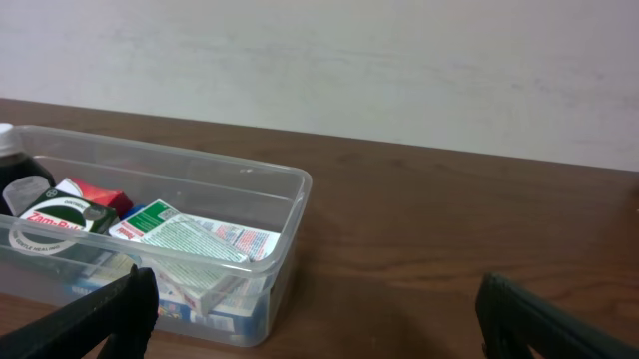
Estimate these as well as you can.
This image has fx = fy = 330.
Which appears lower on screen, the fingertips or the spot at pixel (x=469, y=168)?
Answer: the fingertips
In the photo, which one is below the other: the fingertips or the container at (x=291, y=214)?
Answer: the fingertips
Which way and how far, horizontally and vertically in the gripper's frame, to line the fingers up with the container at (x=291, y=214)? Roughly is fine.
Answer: left 20 millimeters; down 56 millimeters
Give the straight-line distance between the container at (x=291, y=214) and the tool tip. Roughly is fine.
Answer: 152 millimeters
